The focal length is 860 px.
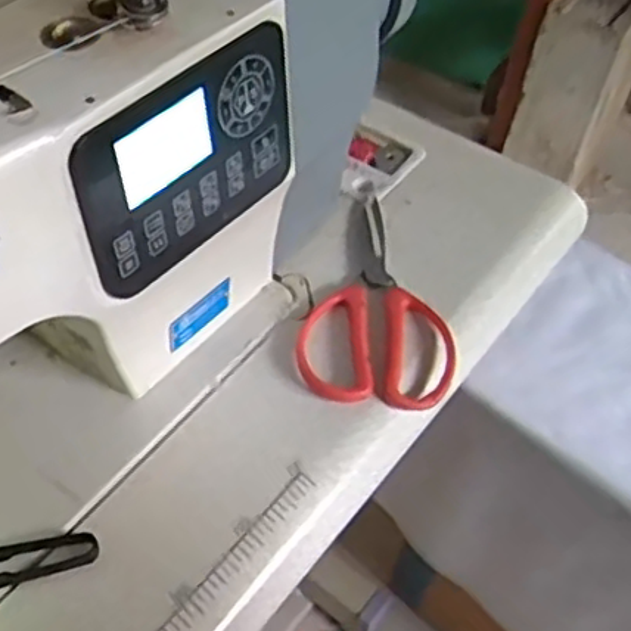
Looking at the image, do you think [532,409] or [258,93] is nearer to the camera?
[258,93]

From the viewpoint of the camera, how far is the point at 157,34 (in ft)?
1.381

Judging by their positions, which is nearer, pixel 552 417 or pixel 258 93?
pixel 258 93

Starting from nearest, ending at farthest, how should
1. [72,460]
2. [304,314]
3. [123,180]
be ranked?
[123,180] → [72,460] → [304,314]

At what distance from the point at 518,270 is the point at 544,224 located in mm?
45

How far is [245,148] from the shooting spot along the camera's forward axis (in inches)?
18.91

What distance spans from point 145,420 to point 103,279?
13.9 cm

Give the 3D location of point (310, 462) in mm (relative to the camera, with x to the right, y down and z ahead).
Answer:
(-4, 90, 528)

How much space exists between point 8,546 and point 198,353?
0.176 metres

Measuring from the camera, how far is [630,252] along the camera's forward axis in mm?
1757

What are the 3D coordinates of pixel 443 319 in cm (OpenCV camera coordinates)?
(8.7, 0.2, 60.9)

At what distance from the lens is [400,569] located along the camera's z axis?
3.977 feet

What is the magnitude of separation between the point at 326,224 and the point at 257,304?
0.091 metres

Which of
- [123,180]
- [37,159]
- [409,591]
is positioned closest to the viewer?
[37,159]

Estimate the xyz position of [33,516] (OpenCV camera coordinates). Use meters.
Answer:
(-0.166, 0.118, 0.488)

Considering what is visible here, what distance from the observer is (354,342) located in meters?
0.582

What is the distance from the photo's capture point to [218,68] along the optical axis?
17.11 inches

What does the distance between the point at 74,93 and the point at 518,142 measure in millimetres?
1519

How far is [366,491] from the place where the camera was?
54.4 centimetres

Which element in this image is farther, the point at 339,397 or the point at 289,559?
the point at 339,397

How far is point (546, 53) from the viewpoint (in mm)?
1621

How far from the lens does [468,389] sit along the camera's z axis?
2.809 feet

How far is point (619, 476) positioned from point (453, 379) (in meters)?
0.292
